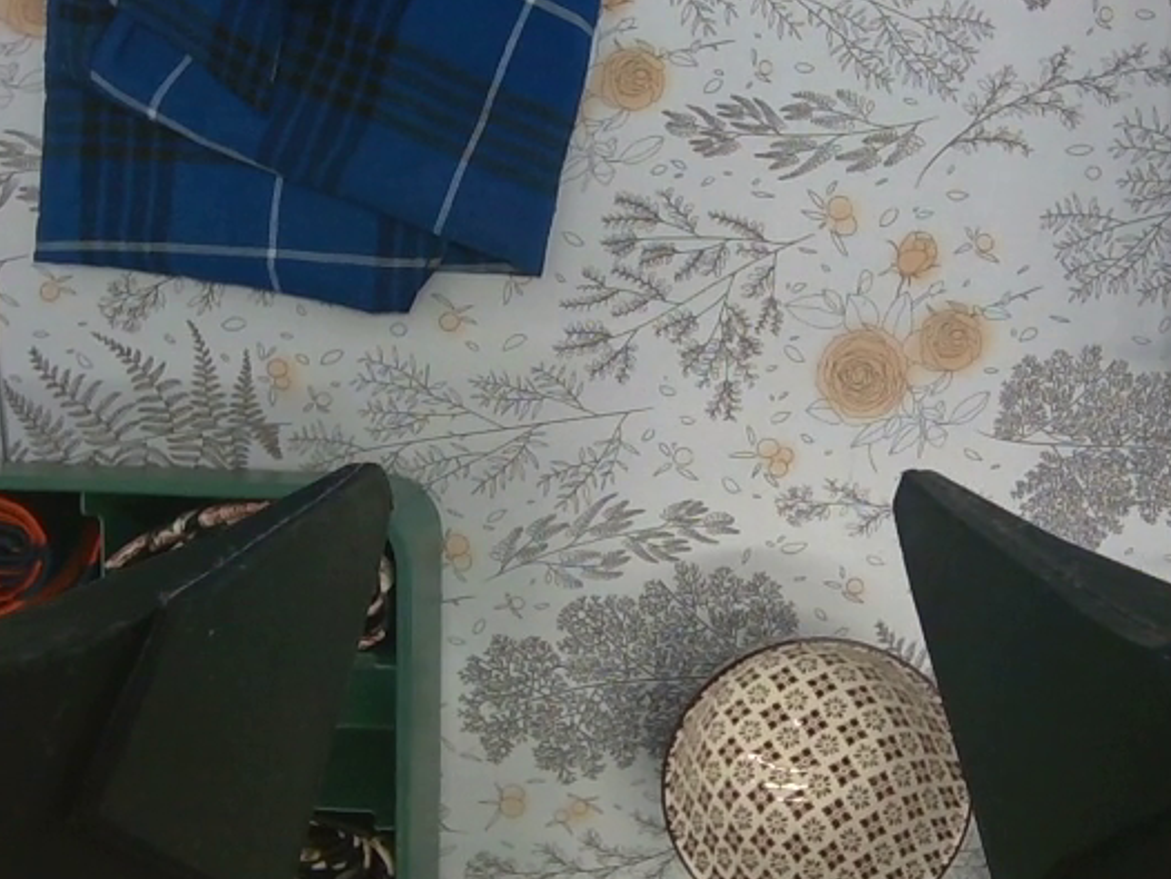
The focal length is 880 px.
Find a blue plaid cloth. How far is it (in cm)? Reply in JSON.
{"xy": [321, 41], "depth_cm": 34.9}
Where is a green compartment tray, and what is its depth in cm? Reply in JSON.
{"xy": [381, 779], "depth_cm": 33.3}
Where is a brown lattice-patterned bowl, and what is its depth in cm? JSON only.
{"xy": [815, 795], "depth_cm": 33.6}
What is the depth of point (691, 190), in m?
0.37
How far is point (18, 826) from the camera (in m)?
0.06
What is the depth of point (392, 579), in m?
0.31
